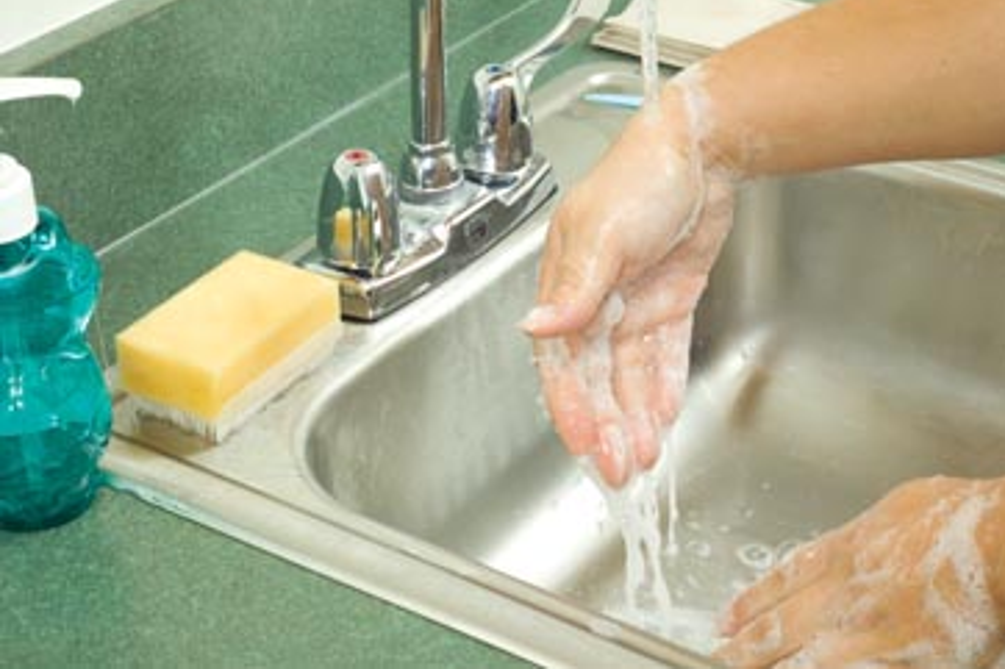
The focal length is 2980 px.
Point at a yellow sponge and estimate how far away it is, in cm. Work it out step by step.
Pixel: (229, 342)
Endpoints: (131, 395), (334, 284)
Size in pixels = sqrt((334 - 131)^2 + (395 - 284)^2) = 231 px
Actual size: about 10.0 cm
Distance from the camera = focal length * actual size / size in pixels = 2980 * 10.0 / 231 = 129.0 cm
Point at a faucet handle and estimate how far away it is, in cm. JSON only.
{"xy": [514, 81], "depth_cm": 144.8}
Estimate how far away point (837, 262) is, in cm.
157.6
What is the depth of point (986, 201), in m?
1.521
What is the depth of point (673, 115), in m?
1.312
